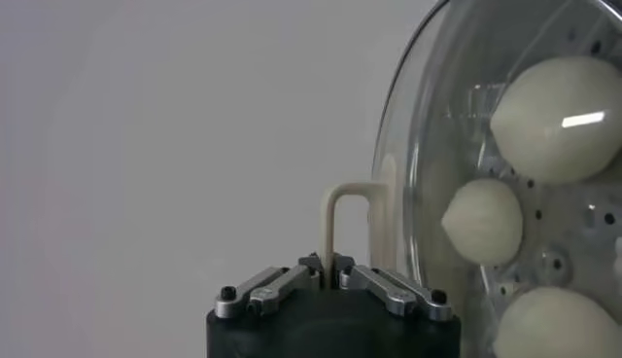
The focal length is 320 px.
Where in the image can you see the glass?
(428,146)

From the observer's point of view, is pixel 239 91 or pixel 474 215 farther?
pixel 239 91

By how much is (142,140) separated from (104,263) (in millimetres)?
210

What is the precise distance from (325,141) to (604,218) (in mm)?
376

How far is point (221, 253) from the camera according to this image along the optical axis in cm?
52.2

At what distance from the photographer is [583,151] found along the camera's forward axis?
7.33 inches

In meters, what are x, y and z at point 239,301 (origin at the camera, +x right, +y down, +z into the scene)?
(-0.034, 0.057, 0.151)

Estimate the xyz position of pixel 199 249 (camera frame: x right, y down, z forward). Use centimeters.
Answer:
(-18.5, 11.3, 52.2)

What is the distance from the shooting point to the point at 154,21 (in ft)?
1.678

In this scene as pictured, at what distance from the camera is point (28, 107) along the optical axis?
0.513 m

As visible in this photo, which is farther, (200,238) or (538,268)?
(200,238)

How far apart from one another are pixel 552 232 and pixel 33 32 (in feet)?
2.413

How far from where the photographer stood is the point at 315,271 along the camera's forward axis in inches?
8.12

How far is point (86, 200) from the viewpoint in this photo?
0.519 meters

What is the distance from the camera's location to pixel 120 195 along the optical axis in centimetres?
51.9

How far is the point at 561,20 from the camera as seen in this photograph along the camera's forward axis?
21.8cm

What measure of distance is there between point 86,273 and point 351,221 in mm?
442
